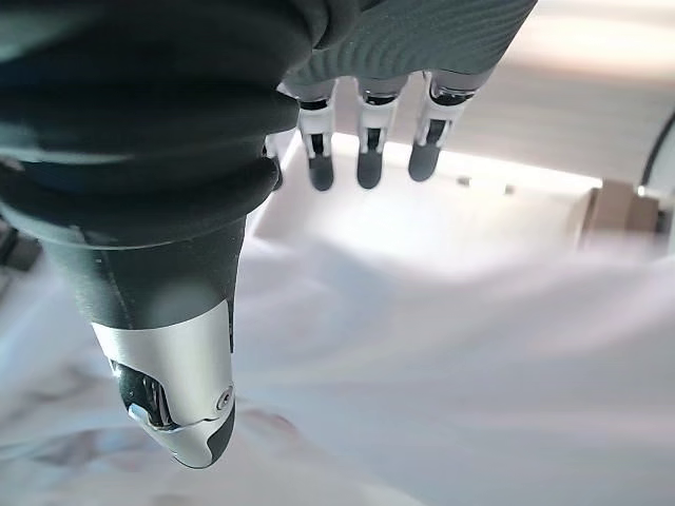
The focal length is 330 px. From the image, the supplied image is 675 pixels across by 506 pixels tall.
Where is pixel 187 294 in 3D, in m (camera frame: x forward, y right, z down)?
(0.067, -0.027, 0.005)

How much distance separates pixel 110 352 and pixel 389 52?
101 millimetres

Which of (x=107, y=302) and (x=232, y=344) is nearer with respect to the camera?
(x=107, y=302)

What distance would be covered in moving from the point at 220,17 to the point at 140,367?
6.9 centimetres

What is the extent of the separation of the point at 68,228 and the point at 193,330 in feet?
0.10

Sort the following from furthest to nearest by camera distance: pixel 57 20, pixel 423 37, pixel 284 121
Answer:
1. pixel 423 37
2. pixel 284 121
3. pixel 57 20

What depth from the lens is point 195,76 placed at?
0.05 metres

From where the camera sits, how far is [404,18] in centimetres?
7.8

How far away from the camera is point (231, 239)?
68 millimetres

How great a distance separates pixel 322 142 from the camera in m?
0.16

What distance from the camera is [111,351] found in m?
0.07

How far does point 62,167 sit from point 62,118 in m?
0.01

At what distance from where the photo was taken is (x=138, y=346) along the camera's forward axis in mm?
71

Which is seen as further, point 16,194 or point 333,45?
point 333,45

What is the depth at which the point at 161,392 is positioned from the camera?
0.260 feet

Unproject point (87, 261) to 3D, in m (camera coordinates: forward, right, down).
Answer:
(0.058, -0.041, -0.001)

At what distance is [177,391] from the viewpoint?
0.08 m

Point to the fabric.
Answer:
(443,349)
